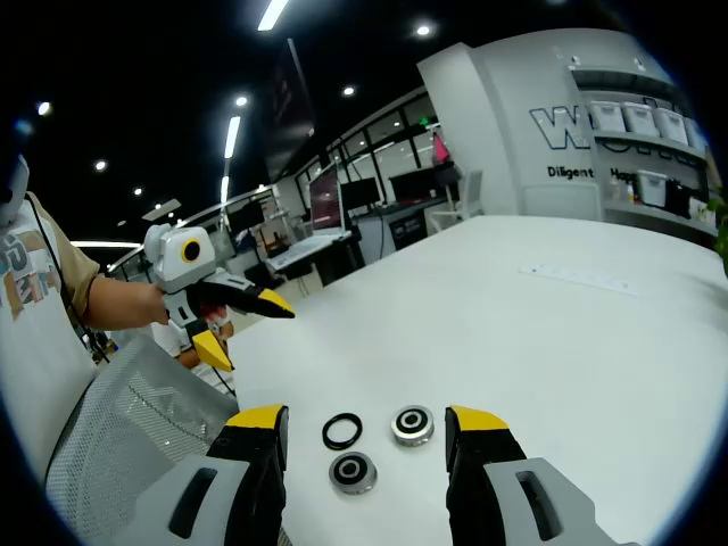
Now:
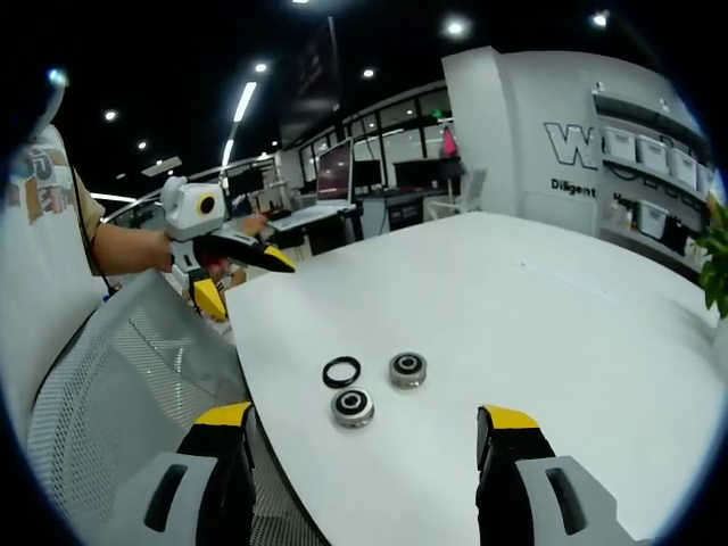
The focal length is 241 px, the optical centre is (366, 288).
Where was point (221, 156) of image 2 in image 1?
[219, 193]
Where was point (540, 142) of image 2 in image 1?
[530, 132]
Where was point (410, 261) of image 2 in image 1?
[413, 286]
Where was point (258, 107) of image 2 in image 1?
[246, 141]
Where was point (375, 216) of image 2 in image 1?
[376, 238]
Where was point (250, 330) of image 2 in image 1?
[251, 384]
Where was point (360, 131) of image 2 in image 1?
[352, 150]
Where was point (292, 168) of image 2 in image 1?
[291, 197]
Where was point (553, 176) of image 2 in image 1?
[548, 164]
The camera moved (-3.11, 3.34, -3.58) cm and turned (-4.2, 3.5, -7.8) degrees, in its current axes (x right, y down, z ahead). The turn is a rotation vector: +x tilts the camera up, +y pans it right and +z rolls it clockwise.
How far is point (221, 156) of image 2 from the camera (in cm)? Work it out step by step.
In image 1: (219, 193)
Lens distortion: too large to triangulate
Depth ≈ 333.3 cm
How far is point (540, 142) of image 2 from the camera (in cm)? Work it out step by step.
In image 1: (530, 132)
Lens distortion: too large to triangulate
Depth ≈ 145.7 cm
